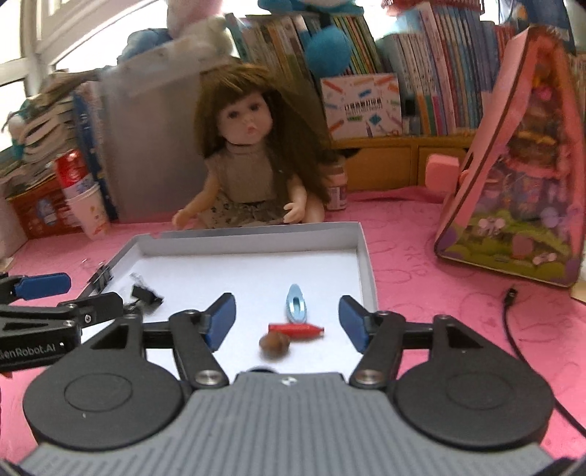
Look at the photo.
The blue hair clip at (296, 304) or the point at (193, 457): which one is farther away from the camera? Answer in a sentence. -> Of the blue hair clip at (296, 304) and the point at (193, 457), the one farther from the camera is the blue hair clip at (296, 304).
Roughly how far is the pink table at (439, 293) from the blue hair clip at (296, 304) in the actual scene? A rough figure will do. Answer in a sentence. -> The 3D distance between the pink table at (439, 293) and the blue hair clip at (296, 304) comes to 0.14m.
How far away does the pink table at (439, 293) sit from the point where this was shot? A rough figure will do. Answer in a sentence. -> The range from the camera to the pink table at (439, 293) is 0.23m.
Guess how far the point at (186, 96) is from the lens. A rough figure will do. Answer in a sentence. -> From the viewpoint of this photo, the point at (186, 96) is 0.39m away.
